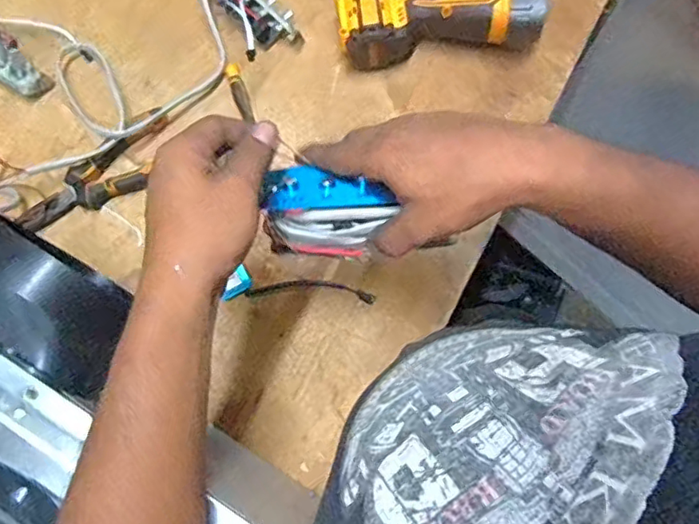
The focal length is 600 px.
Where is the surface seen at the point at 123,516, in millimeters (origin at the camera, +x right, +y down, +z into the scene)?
(-110, 124, 287)

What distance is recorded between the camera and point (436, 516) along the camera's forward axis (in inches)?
10.03

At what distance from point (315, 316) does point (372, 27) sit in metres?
0.292

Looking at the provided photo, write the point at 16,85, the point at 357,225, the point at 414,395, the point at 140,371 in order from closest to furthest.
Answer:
the point at 140,371 < the point at 414,395 < the point at 357,225 < the point at 16,85

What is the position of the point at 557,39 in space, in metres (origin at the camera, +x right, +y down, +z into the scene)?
(0.223, -0.239, 0.647)

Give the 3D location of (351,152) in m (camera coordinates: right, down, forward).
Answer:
(0.001, -0.070, 0.385)

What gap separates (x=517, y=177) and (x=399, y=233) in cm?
8.0

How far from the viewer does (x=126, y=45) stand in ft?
2.095

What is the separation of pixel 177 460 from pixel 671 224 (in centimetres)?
30.2

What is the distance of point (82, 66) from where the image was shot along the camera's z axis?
2.101ft

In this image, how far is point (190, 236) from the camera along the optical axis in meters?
0.331

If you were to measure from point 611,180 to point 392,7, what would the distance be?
34.7 centimetres

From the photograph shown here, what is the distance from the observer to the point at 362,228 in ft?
1.370

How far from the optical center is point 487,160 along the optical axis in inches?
13.61

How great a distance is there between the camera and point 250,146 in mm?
361

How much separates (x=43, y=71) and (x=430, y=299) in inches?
18.70

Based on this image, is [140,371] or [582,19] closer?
[140,371]

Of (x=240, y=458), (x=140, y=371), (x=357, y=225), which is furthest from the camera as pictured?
(x=240, y=458)

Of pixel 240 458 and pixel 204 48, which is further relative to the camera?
pixel 204 48

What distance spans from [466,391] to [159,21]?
53.8 cm

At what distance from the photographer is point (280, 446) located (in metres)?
0.564

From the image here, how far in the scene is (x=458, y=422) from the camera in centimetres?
30.1

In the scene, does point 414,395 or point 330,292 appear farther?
point 330,292
